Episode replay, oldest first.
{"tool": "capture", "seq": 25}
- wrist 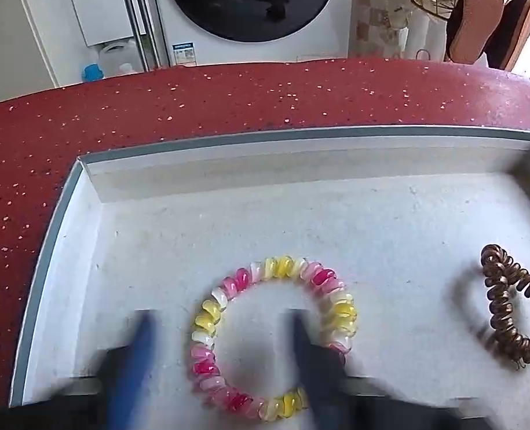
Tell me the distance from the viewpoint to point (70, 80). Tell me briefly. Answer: Approximately 879 millimetres.
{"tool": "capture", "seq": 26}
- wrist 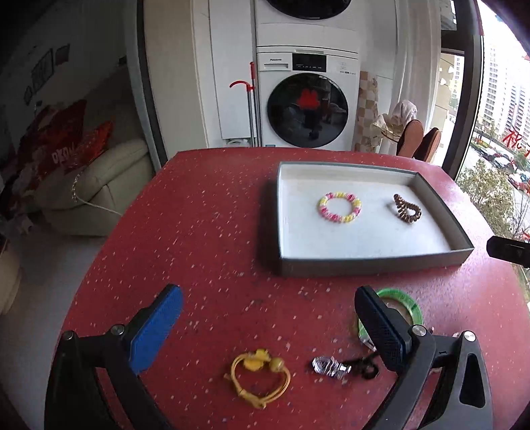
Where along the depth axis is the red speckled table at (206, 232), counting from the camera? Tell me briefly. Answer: 286 millimetres or so.
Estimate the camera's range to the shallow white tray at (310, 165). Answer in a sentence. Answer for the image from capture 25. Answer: That's 186 millimetres.
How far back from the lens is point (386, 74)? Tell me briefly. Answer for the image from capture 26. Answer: 948 millimetres or so.
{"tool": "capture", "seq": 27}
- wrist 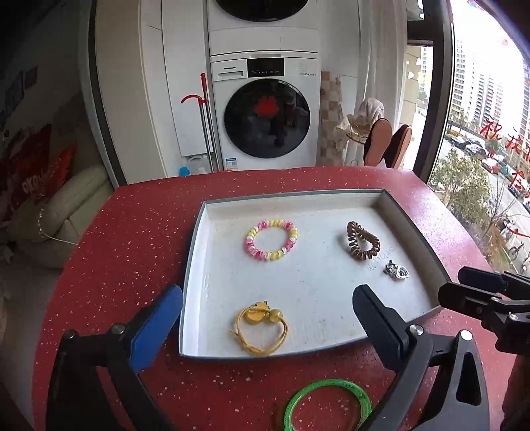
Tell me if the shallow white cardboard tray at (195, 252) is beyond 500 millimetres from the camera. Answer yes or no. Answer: no
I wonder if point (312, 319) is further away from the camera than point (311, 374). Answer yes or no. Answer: yes
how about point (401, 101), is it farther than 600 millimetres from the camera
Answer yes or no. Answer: yes
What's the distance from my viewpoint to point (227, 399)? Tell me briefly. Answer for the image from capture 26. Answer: 125 millimetres.
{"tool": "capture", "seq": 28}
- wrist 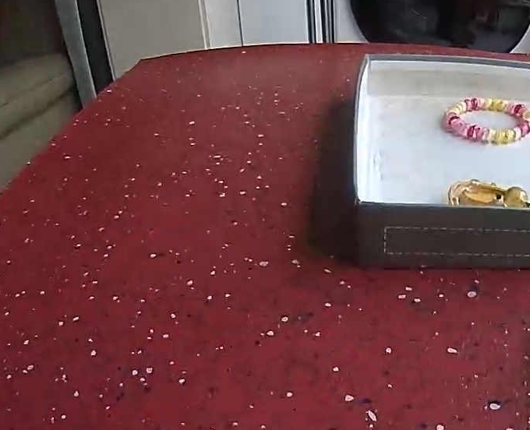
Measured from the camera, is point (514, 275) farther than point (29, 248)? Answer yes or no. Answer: no
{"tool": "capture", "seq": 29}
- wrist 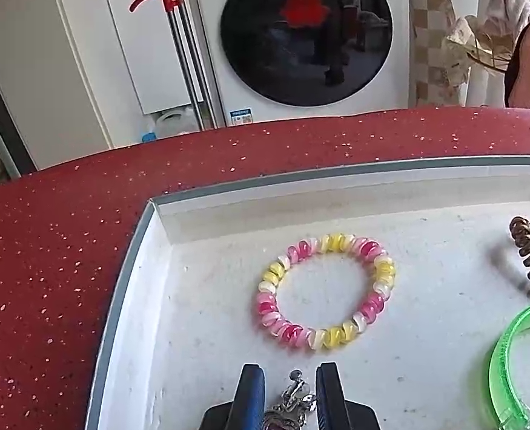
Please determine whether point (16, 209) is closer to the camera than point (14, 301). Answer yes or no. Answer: no
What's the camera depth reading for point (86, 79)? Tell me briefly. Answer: About 811 millimetres from the camera.
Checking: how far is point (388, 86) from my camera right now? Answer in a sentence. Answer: It's 1105 millimetres away.
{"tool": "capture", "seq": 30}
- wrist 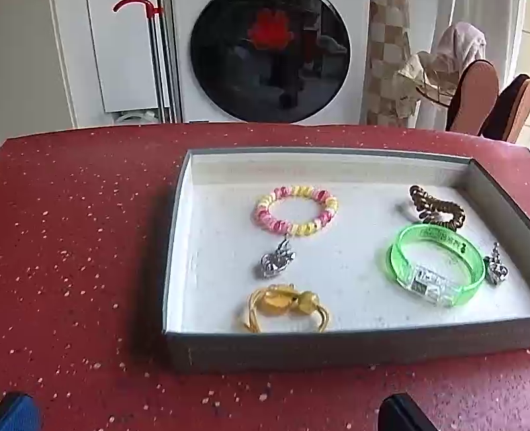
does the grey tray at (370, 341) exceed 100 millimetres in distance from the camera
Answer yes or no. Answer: yes
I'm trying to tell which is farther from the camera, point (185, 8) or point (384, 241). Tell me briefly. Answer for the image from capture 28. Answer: Point (185, 8), by depth.
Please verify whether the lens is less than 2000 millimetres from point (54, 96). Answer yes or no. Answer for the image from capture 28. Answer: yes
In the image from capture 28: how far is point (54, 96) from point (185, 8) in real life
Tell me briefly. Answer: Straight line: 384 millimetres.
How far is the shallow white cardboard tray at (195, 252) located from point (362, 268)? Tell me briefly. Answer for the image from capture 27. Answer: Looks like 199 millimetres.
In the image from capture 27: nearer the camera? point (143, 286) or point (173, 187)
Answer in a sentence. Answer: The closer one is point (143, 286).
